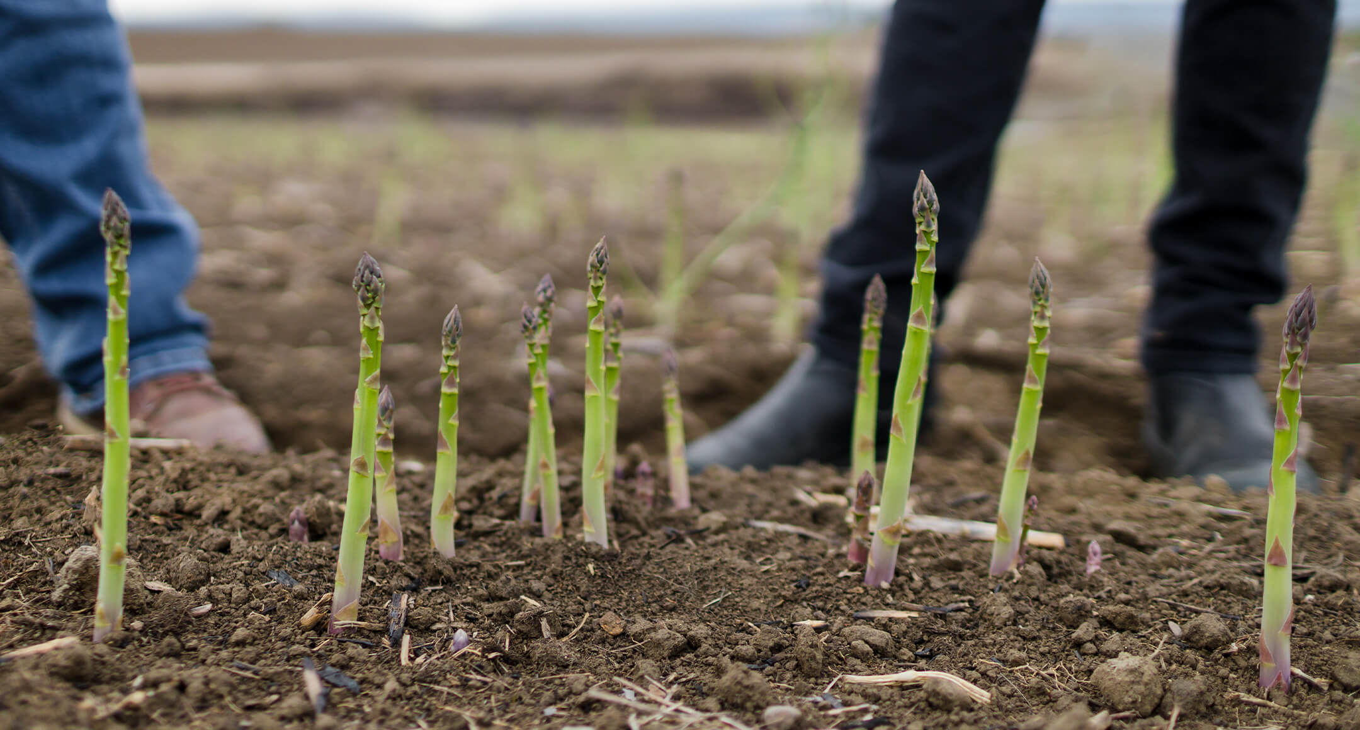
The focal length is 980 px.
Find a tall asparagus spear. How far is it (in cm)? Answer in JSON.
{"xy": [114, 421], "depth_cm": 47.9}
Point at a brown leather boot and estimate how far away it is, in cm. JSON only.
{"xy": [186, 413], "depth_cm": 80.9}
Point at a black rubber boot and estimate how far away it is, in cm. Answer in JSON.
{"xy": [803, 420], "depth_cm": 86.0}
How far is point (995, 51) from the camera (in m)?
0.752
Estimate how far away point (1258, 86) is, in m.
0.808
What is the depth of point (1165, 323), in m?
0.888
